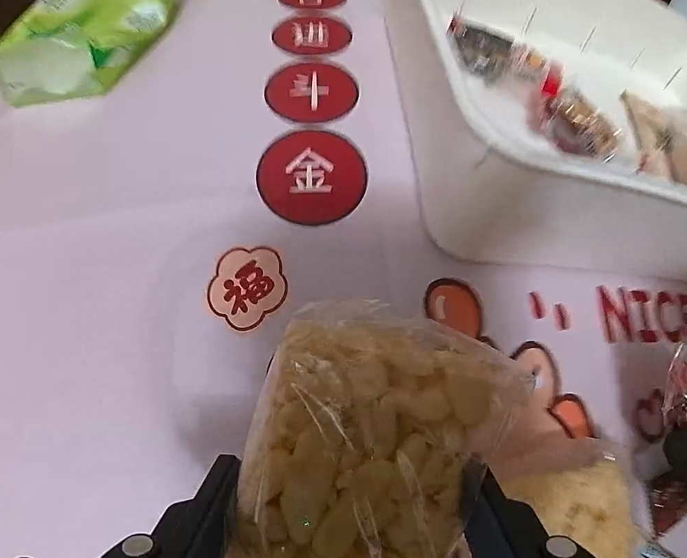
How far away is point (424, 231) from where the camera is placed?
0.660 feet

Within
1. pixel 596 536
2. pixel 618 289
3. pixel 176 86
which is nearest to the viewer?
pixel 596 536

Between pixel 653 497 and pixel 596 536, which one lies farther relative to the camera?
pixel 653 497

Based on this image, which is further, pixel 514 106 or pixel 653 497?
pixel 514 106

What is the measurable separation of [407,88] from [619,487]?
8.82 inches

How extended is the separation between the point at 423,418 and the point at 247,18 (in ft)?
1.016

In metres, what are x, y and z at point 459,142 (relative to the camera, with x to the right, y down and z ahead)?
(0.039, -0.048, 0.137)

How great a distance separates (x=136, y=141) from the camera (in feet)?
0.710

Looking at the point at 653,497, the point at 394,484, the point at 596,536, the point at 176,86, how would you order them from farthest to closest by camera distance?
the point at 176,86
the point at 653,497
the point at 596,536
the point at 394,484

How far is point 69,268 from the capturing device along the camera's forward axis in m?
0.181

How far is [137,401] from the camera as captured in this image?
0.518 feet

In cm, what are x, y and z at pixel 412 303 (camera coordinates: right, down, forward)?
(3.0, 1.0, 18.5)

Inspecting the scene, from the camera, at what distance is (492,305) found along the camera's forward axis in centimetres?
18.8

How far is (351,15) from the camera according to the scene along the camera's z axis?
283 mm

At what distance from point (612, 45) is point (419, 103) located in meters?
0.260

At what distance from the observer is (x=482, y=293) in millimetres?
190

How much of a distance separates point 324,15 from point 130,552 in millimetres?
337

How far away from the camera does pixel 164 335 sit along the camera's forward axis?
0.560 feet

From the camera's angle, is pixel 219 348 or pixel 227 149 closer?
pixel 219 348

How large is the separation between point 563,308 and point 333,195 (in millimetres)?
126

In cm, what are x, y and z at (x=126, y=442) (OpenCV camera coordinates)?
(-9.0, 6.4, 15.0)

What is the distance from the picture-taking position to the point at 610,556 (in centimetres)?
11.9

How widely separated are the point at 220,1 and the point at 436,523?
14.82 inches
